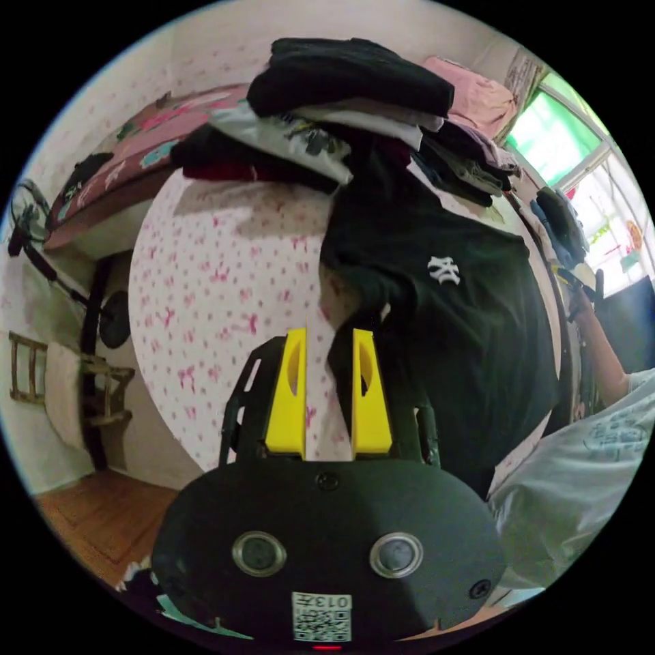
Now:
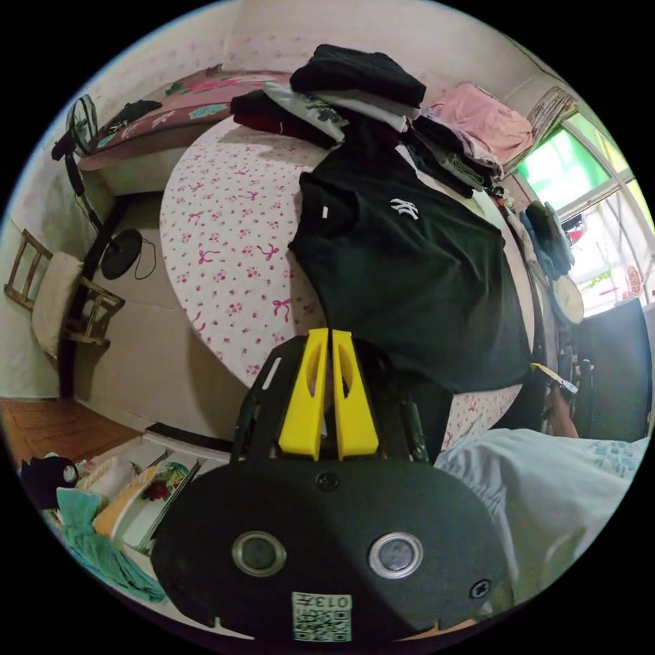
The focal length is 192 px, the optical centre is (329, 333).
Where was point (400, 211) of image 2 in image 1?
[441, 278]
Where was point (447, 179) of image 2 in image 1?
[465, 191]
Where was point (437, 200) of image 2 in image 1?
[467, 235]
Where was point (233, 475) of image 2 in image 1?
on the gripper
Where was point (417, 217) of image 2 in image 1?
[459, 279]
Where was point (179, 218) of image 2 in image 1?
[168, 380]
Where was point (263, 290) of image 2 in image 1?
hidden
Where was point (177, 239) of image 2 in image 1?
[182, 414]
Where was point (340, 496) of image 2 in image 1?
on the gripper
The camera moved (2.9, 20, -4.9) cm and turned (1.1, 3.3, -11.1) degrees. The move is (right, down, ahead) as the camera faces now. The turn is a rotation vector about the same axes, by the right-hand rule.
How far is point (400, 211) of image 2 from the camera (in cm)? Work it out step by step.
Same point in image 1: (441, 278)
Lens distortion: too large to triangulate
Estimated depth ≈ 32.6 cm
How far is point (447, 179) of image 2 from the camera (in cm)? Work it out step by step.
Same point in image 1: (465, 191)
Lens distortion: too large to triangulate
Estimated depth ≈ 42.6 cm
